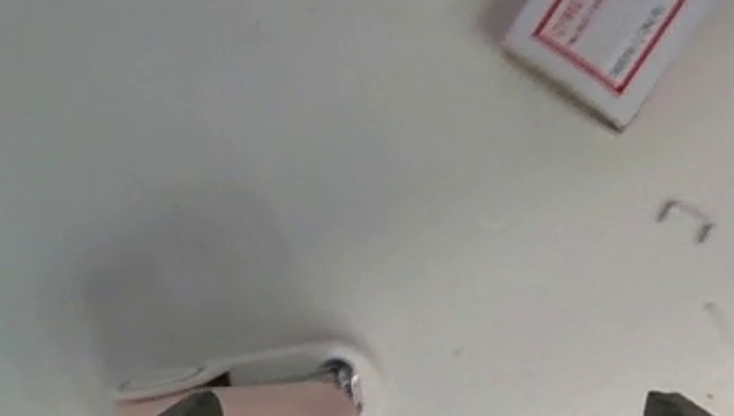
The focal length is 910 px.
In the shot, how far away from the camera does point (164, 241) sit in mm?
238

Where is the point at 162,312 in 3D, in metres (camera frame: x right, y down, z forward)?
(-0.053, 0.028, 0.239)

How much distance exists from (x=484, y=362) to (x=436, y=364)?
0.042 feet

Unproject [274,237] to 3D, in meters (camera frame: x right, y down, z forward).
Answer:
(-0.023, 0.008, 0.237)

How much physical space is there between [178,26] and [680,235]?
0.140 metres

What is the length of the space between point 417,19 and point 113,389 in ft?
0.407

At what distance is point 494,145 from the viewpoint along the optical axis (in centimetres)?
23.5

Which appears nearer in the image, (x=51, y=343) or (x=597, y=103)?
(x=597, y=103)

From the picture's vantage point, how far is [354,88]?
236 millimetres

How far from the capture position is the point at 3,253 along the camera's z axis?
23.9cm

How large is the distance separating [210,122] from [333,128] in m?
0.031

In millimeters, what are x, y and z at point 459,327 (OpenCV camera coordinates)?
(25, 32, 237)

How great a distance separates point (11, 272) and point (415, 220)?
0.342ft

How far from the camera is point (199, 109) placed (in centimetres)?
23.7

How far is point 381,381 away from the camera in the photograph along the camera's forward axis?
9.37 inches

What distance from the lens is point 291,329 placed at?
0.238 m

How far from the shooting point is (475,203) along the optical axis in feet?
0.774

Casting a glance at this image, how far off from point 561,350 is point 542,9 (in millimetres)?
88

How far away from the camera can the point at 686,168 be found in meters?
0.234
